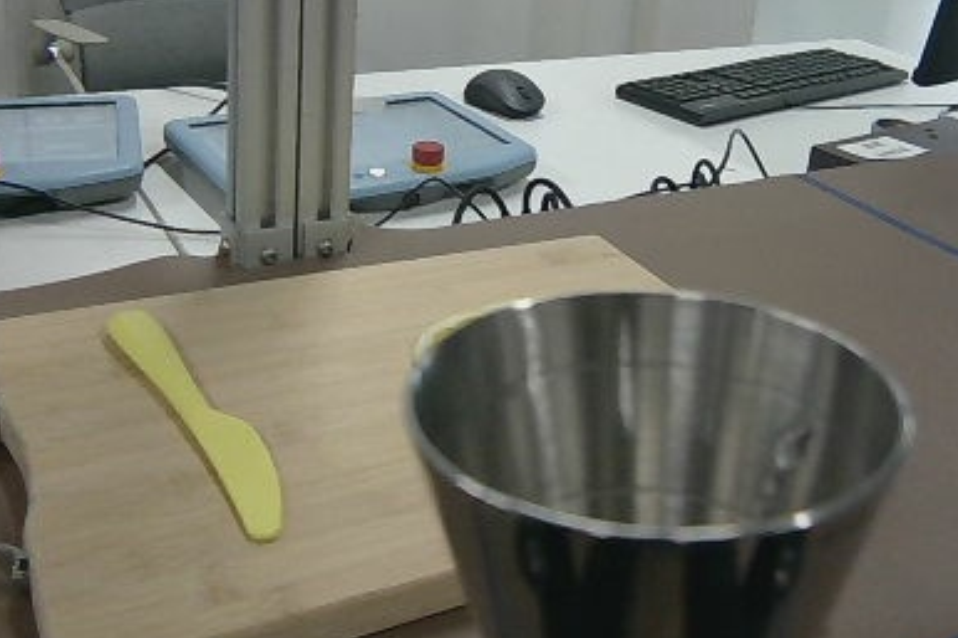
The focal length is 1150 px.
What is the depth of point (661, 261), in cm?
69.2
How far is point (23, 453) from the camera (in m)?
0.432
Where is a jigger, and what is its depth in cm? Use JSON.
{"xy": [693, 602], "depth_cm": 17.9}
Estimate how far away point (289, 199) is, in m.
0.618
